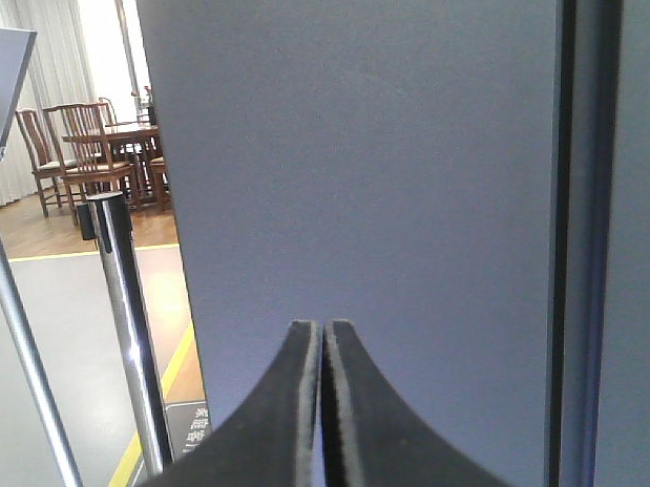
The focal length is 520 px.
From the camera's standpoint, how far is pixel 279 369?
0.091 metres

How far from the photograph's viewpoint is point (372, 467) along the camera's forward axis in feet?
0.206

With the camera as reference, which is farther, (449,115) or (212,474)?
(449,115)

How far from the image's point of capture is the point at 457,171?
47.9 cm

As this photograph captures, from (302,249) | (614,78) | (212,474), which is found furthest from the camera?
(302,249)

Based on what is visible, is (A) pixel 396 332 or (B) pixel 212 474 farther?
(A) pixel 396 332

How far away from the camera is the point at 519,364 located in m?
0.537

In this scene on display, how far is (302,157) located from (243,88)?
8.3 cm

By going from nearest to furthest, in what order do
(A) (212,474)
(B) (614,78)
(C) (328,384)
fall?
(A) (212,474), (C) (328,384), (B) (614,78)

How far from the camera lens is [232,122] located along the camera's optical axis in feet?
1.573

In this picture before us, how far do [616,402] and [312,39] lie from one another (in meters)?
0.450

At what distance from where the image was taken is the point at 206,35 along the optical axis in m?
0.452

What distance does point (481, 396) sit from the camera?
1.818 feet

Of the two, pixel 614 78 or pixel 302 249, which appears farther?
pixel 302 249

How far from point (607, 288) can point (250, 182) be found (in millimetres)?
350

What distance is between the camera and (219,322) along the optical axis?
54.8 cm

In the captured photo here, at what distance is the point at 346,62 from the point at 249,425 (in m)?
0.422

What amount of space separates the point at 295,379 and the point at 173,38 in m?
0.441

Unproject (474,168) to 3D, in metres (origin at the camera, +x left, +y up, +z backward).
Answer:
(-0.138, 0.070, -0.476)

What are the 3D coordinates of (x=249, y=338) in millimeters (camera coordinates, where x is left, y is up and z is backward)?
(81, -102, -552)

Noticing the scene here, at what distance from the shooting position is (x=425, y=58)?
17.51 inches

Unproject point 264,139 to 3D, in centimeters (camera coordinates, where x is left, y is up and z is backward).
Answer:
(5.8, 9.9, -48.4)

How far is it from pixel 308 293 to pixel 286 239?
2.44 inches
